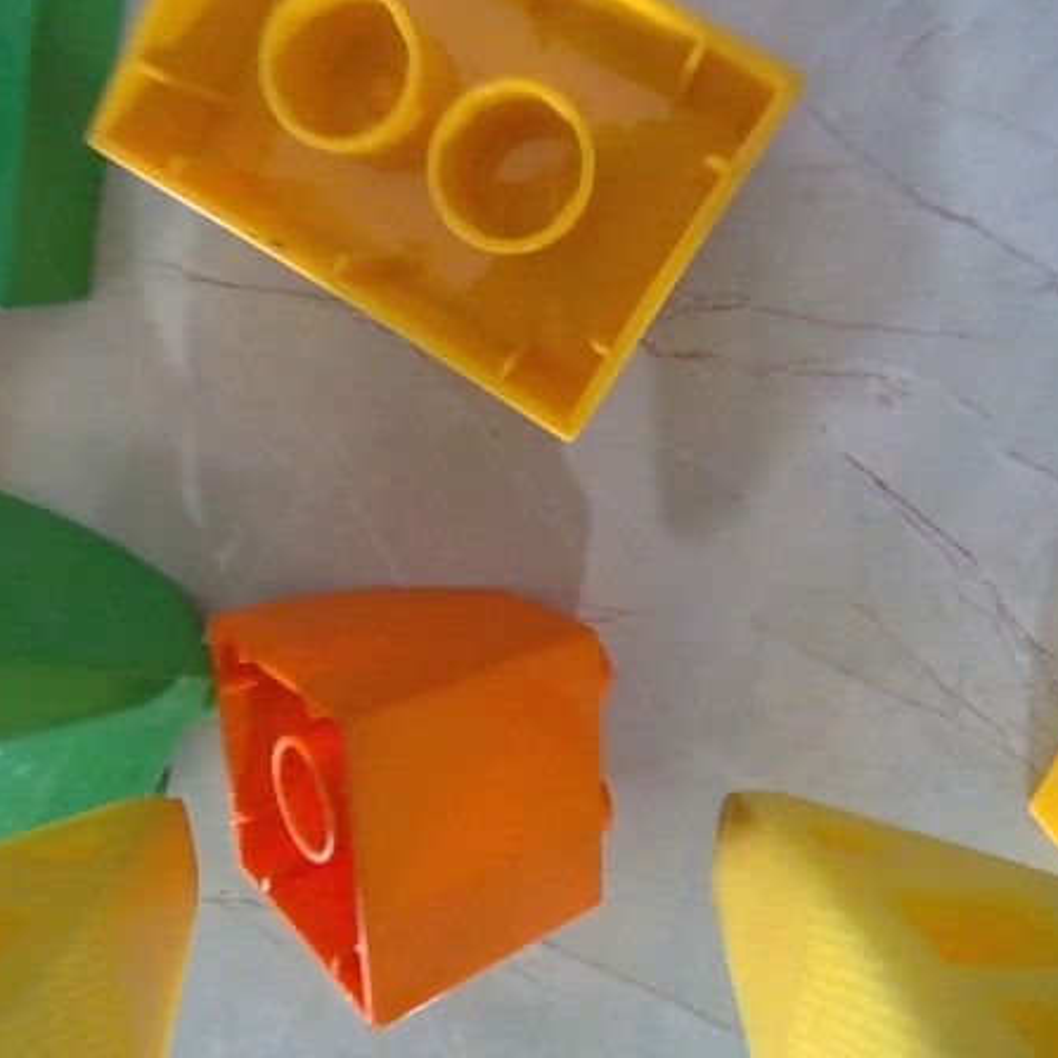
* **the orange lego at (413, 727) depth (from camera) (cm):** 8.1
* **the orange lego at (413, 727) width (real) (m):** 0.039
